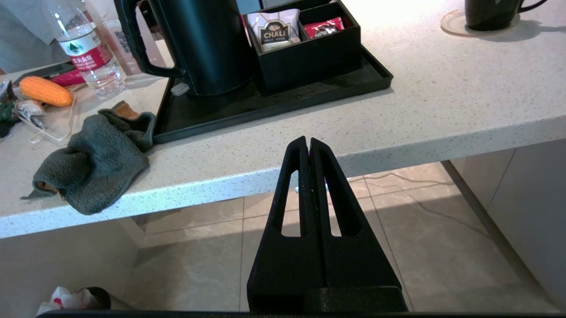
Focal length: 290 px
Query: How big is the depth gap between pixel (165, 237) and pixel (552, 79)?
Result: ~1.057 m.
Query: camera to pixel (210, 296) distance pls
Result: ~1.184 m.
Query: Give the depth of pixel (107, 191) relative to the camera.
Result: ~0.377 m.
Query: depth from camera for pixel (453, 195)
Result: ~1.267 m.
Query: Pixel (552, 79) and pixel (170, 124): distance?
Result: ~0.543 m.
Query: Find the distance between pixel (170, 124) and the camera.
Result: ~0.465 m.
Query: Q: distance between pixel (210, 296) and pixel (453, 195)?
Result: ~1.140 m.
